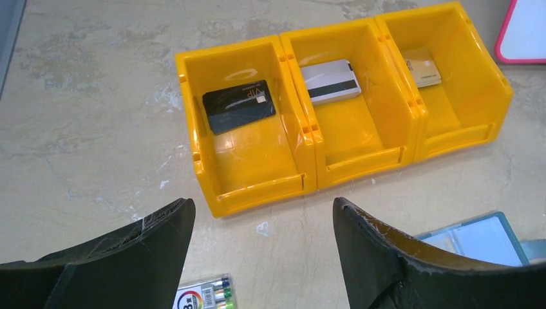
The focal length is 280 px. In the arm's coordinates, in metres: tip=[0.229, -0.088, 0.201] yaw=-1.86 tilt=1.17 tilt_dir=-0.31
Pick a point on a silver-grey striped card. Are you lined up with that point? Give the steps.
Silver-grey striped card: pixel (331, 81)
Going straight down, the gripper lands at: (262, 231)
Gap right in the image ≈ 0.088 m
Gap up in the image ≈ 0.194 m
Image right, in the arm's axes = (cos(yaw), sin(yaw)) = (cos(-1.86), sin(-1.86)) = (-0.285, -0.958)
Image up, in the arm's axes = (-sin(yaw), cos(yaw)) = (0.958, -0.285)
Move = gap right * image right + gap up * image up = 0.088 * (-0.285, -0.958) + 0.194 * (0.958, -0.285) = (0.161, -0.140) m
Goal = tip + move = (0.229, -0.088) + (0.161, -0.140) = (0.390, -0.228) m
Length of the move = sqrt(0.161^2 + (-0.140)^2) = 0.213 m
Lined up (within 0.02 m)? 0.213 >= 0.02, so no
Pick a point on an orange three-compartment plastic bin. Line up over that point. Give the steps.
Orange three-compartment plastic bin: pixel (360, 164)
Going straight down, the gripper lands at: (262, 231)
Gap right in the image ≈ 0.109 m
Gap up in the image ≈ 0.071 m
Image right, in the arm's axes = (cos(yaw), sin(yaw)) = (cos(-1.86), sin(-1.86)) = (-0.285, -0.958)
Image up, in the arm's axes = (-sin(yaw), cos(yaw)) = (0.958, -0.285)
Move = gap right * image right + gap up * image up = 0.109 * (-0.285, -0.958) + 0.071 * (0.958, -0.285) = (0.037, -0.125) m
Goal = tip + move = (0.229, -0.088) + (0.037, -0.125) = (0.266, -0.213) m
Length of the move = sqrt(0.037^2 + (-0.125)^2) = 0.130 m
Lined up already (within 0.02 m)? 0.130 >= 0.02, so no
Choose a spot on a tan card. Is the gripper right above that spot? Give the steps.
Tan card: pixel (423, 72)
Going straight down, the gripper lands at: (262, 231)
Gap right in the image ≈ 0.225 m
Gap up in the image ≈ 0.219 m
Image right, in the arm's axes = (cos(yaw), sin(yaw)) = (cos(-1.86), sin(-1.86)) = (-0.285, -0.958)
Image up, in the arm's axes = (-sin(yaw), cos(yaw)) = (0.958, -0.285)
Move = gap right * image right + gap up * image up = 0.225 * (-0.285, -0.958) + 0.219 * (0.958, -0.285) = (0.146, -0.278) m
Goal = tip + move = (0.229, -0.088) + (0.146, -0.278) = (0.375, -0.366) m
Length of the move = sqrt(0.146^2 + (-0.278)^2) = 0.314 m
Lined up (within 0.02 m)? 0.314 >= 0.02, so no
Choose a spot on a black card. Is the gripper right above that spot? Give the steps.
Black card: pixel (240, 106)
Going straight down, the gripper lands at: (262, 231)
Gap right in the image ≈ -0.033 m
Gap up in the image ≈ 0.159 m
Image right, in the arm's axes = (cos(yaw), sin(yaw)) = (cos(-1.86), sin(-1.86)) = (-0.285, -0.958)
Image up, in the arm's axes = (-sin(yaw), cos(yaw)) = (0.958, -0.285)
Move = gap right * image right + gap up * image up = -0.033 * (-0.285, -0.958) + 0.159 * (0.958, -0.285) = (0.162, -0.014) m
Goal = tip + move = (0.229, -0.088) + (0.162, -0.014) = (0.391, -0.102) m
Length of the move = sqrt(0.162^2 + (-0.014)^2) = 0.163 m
Lined up (within 0.02 m)? 0.163 >= 0.02, so no
